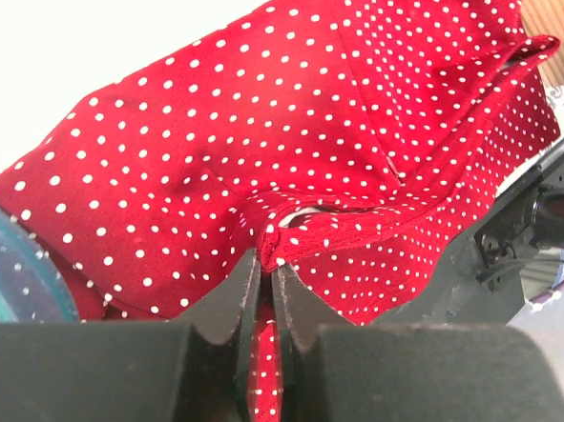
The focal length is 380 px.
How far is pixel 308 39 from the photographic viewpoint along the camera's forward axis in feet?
0.70

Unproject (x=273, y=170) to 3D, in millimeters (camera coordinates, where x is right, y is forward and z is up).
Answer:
(-5, 223, 24)

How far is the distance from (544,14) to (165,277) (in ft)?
1.28

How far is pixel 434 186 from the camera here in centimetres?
25.8

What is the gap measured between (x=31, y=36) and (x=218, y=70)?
0.291 feet

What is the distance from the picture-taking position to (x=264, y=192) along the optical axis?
217 mm

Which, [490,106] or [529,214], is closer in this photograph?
[490,106]

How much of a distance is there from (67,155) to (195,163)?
0.06 meters

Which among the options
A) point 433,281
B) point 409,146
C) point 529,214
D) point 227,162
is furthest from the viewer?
point 529,214

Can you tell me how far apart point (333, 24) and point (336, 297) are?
17.3 cm

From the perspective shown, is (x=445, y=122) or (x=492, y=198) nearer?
(x=445, y=122)

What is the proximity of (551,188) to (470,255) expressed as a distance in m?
0.12

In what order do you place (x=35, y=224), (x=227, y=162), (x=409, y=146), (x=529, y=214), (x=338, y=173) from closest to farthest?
1. (x=35, y=224)
2. (x=227, y=162)
3. (x=338, y=173)
4. (x=409, y=146)
5. (x=529, y=214)

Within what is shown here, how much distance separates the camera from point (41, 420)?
0.093 feet

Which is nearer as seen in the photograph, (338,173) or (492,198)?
(338,173)

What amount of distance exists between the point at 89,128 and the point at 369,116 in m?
0.17

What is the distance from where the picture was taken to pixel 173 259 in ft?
0.62

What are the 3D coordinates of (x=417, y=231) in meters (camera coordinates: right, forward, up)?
(0.104, 0.290, -0.015)

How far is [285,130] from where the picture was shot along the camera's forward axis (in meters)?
0.22

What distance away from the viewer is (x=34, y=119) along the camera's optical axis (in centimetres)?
17.5

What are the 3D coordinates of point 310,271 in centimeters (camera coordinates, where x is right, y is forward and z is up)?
(1.8, 24.1, -3.9)

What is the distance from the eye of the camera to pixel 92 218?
166 millimetres

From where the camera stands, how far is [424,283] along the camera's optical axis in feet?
0.97
